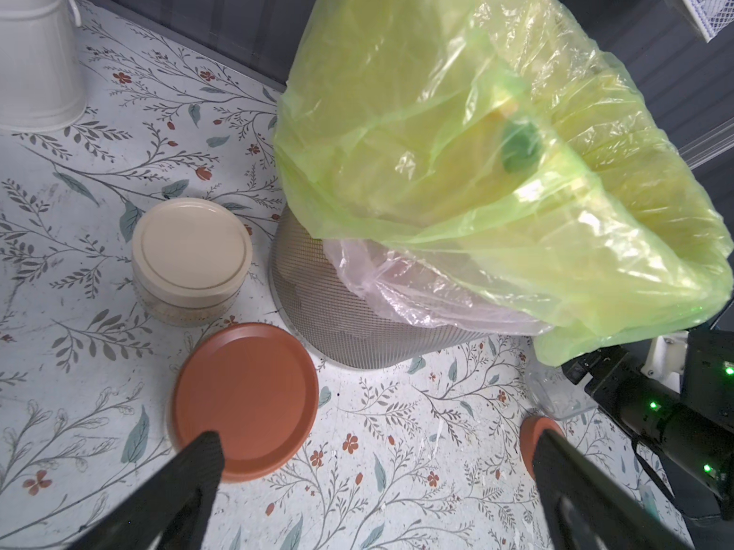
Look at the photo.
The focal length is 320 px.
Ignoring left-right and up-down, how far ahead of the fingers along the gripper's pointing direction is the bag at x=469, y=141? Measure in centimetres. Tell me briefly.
About 5.2 centimeters.
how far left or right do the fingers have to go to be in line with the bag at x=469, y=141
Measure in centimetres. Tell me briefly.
Best guess: 3.2 centimeters right.
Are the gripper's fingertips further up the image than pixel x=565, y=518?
Yes.
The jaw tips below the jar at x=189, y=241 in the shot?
Yes.
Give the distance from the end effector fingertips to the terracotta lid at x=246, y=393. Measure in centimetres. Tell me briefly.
11.5 centimeters from the fingertips.
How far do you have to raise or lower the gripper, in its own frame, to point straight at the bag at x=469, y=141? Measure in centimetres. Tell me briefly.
7.5 centimeters up.
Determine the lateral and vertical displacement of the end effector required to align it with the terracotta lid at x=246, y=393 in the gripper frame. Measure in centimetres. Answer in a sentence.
The gripper should go 7.4 centimeters left and 5.4 centimeters down.
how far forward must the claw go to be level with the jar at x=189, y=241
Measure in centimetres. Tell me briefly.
Looks like 15.5 centimeters.
